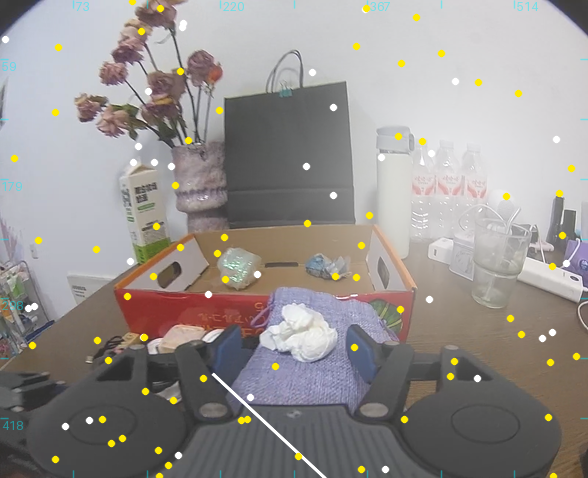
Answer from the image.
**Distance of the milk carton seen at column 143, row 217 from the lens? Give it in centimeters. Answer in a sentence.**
The camera is separated from the milk carton seen at column 143, row 217 by 48.7 cm.

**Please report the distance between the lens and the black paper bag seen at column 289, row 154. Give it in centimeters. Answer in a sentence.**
Along the camera's viewing axis, the black paper bag seen at column 289, row 154 is 47.4 cm out.

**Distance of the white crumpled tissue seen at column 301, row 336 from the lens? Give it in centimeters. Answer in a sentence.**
The distance between the lens and the white crumpled tissue seen at column 301, row 336 is 15.0 cm.

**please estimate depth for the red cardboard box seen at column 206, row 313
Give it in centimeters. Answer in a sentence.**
Along the camera's viewing axis, the red cardboard box seen at column 206, row 313 is 25.4 cm out.

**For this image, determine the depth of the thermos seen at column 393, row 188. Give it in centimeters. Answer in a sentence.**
In camera coordinates, the thermos seen at column 393, row 188 has a depth of 42.1 cm.

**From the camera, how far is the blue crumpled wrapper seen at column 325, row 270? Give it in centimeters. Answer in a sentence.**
From where the picture was taken, the blue crumpled wrapper seen at column 325, row 270 is about 40.5 cm away.

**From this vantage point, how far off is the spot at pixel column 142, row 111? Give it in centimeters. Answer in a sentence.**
The spot at pixel column 142, row 111 is at a depth of 45.1 cm.

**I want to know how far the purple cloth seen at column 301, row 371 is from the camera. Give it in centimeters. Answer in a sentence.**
The camera sees the purple cloth seen at column 301, row 371 at a depth of 14.2 cm.

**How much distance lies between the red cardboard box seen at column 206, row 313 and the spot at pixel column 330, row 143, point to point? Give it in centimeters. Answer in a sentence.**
As the crow flies, the red cardboard box seen at column 206, row 313 to the spot at pixel column 330, row 143 is 35.5 cm.

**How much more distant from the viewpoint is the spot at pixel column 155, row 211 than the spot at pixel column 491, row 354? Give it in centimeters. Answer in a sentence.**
The difference in camera distance, the spot at pixel column 155, row 211 minus the spot at pixel column 491, row 354, is 28.2 cm.

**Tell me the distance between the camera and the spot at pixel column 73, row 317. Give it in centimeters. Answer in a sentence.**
The depth of the spot at pixel column 73, row 317 is 34.1 cm.

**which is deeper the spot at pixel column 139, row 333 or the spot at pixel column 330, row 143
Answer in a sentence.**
Comparing how far the spot at pixel column 139, row 333 and the spot at pixel column 330, row 143 are from the camera, the farther is the spot at pixel column 330, row 143.

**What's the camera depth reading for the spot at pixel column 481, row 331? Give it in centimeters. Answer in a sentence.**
Along the camera's viewing axis, the spot at pixel column 481, row 331 is 25.9 cm out.

